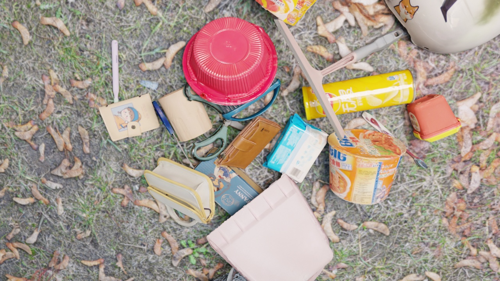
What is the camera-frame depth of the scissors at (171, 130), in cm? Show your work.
Opposite edges: (153, 101), (193, 168)
Actual size across the view ≈ 17.1 cm
Size in pixels = √((193 - 153)² + (168 - 101)²) = 78 px
Focal length ≈ 360 px
Depth = focal length · actual size / size in pixels = 360 · 17.1 / 78 = 78.9 cm
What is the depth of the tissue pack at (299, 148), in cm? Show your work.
Opposite edges: (311, 124), (282, 173)
Actual size across the view ≈ 12.3 cm
Size in pixels = √((311 - 282)² + (173 - 124)²) = 57 px
Depth = focal length · actual size / size in pixels = 360 · 12.3 / 57 = 77.7 cm
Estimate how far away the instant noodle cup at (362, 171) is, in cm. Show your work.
Opposite edges: (329, 151), (406, 151)
Actual size across the view ≈ 15.8 cm
Size in pixels = 406 - 329 = 77 px
Depth = focal length · actual size / size in pixels = 360 · 15.8 / 77 = 73.9 cm
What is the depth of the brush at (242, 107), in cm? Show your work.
Opposite edges: (223, 118), (280, 82)
Actual size across the view ≈ 14.1 cm
Size in pixels = √((280 - 223)² + (118 - 82)²) = 67 px
Depth = focal length · actual size / size in pixels = 360 · 14.1 / 67 = 75.8 cm
